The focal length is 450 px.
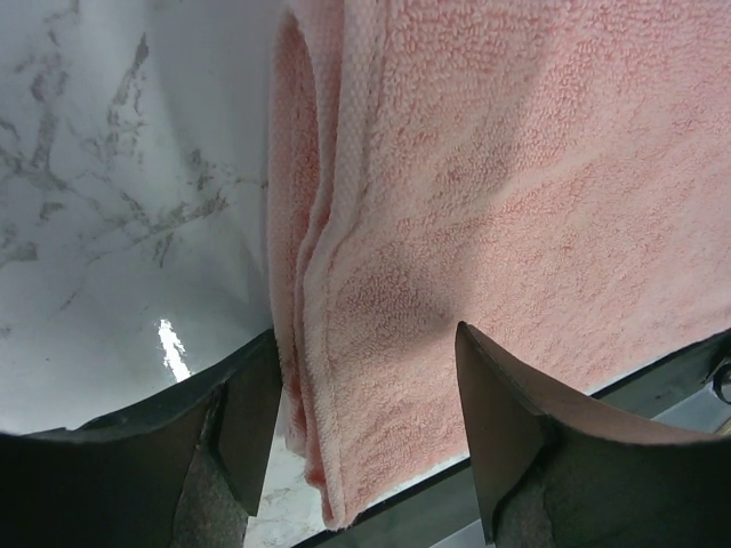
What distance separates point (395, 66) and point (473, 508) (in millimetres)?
382

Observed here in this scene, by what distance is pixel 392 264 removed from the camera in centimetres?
12.2

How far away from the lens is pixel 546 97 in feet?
0.368

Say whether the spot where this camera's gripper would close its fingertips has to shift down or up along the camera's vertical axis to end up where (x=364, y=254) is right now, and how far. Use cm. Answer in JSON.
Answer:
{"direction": "up", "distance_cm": 2.4}

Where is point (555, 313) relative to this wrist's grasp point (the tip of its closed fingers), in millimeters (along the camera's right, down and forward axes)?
(75, -4, 29)

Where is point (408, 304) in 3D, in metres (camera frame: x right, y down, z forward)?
(0.011, 0.008, 0.134)

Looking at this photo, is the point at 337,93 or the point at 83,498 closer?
the point at 83,498

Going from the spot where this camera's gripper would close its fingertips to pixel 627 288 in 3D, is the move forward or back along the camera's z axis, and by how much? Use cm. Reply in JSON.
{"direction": "forward", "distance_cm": 4.5}

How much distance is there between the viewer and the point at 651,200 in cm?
16.8

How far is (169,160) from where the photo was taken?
101mm

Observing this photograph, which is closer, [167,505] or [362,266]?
[167,505]

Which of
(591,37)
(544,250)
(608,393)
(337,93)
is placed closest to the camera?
(337,93)

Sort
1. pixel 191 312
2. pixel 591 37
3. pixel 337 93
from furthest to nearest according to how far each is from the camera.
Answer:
pixel 191 312
pixel 591 37
pixel 337 93

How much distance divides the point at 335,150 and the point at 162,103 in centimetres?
3.9

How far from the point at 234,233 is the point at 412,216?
48mm

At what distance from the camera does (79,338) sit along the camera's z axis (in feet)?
0.389

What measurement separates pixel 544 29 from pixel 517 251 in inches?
2.68

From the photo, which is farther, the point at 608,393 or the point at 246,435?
the point at 608,393

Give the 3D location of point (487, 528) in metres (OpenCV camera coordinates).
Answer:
(0.028, 0.061, 0.107)

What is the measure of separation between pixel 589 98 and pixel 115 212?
0.125 m

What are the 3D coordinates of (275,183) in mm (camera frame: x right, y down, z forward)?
(-23, -22, 108)

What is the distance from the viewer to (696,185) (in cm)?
17.5

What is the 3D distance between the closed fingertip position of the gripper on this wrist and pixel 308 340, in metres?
0.033

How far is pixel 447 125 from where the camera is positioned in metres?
0.102

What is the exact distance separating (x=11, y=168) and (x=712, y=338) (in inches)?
19.14

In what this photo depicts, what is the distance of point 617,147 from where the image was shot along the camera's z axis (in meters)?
0.141

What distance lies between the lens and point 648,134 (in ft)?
0.475
